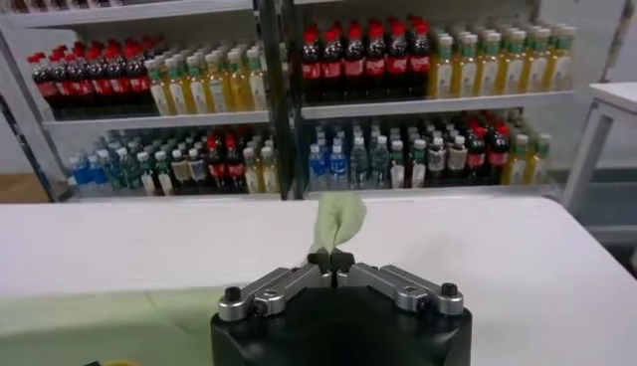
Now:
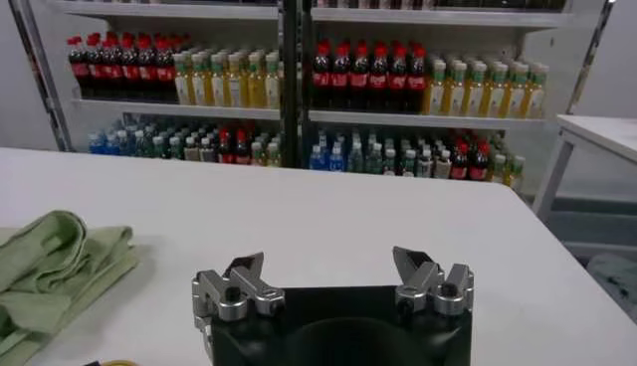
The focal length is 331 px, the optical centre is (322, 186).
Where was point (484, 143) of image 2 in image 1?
[502, 124]
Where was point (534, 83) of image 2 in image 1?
[559, 48]
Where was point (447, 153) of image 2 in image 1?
[461, 139]
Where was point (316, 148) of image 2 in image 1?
[314, 148]
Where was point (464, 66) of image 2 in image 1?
[474, 37]
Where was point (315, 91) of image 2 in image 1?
[306, 86]
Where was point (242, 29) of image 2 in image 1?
[219, 23]
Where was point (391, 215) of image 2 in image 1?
[408, 264]
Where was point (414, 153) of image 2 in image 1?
[424, 143]
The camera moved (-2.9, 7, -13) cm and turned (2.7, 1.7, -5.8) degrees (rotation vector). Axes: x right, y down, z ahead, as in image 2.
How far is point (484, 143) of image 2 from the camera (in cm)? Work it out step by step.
Match in image 1: (502, 124)
Lens distortion: small
Without the rotation = (502, 124) rotated by (-2.7, -1.7, 5.8) degrees = (493, 158)
Disparity in y = 158 - 143 = 15 px
Pixels from centre = 158 - 186 = -28 px
Depth = (focal length * move down - pixels from centre * move ahead) / disparity = (331 * 7 - (-28) * (-13)) / 15 = (2317 - 364) / 15 = 1953 / 15 = 130.2 cm
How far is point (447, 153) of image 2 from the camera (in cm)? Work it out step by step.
Match in image 1: (461, 139)
Lens distortion: small
Without the rotation = (461, 139) rotated by (-2.7, -1.7, 5.8) degrees = (452, 169)
Disparity in y = 169 - 153 = 16 px
Pixels from centre = 169 - 186 = -17 px
Depth = (focal length * move down - pixels from centre * move ahead) / disparity = (331 * 7 - (-17) * (-13)) / 16 = (2317 - 221) / 16 = 2096 / 16 = 131.0 cm
